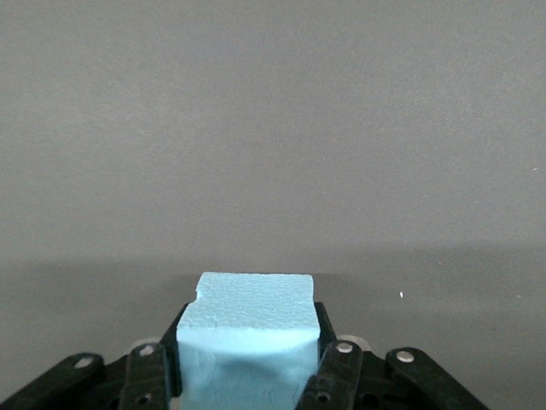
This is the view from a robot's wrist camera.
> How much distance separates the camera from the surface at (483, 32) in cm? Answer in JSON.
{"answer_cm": 19.5}
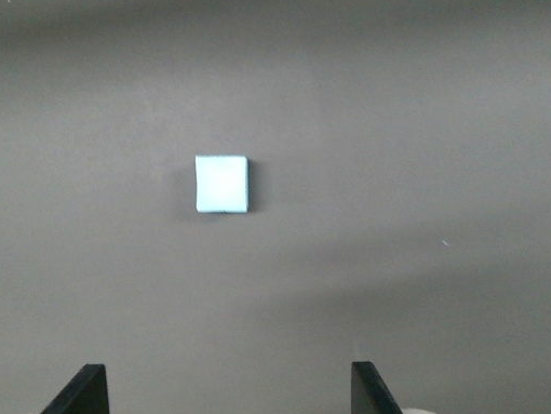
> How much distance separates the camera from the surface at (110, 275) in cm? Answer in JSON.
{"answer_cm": 54.3}
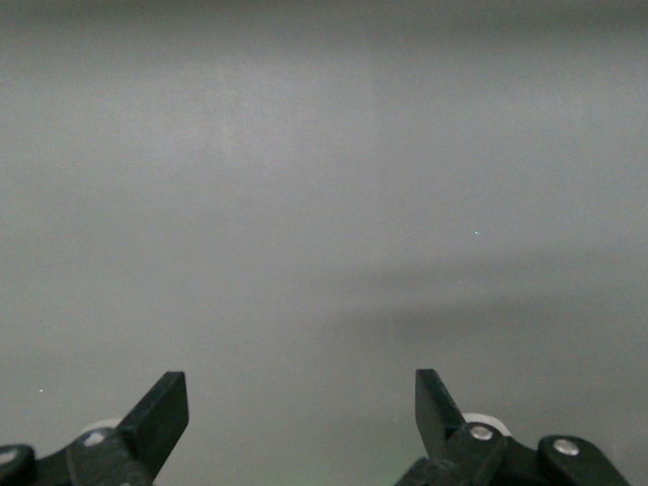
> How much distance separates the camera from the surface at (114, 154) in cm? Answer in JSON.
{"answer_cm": 56.2}
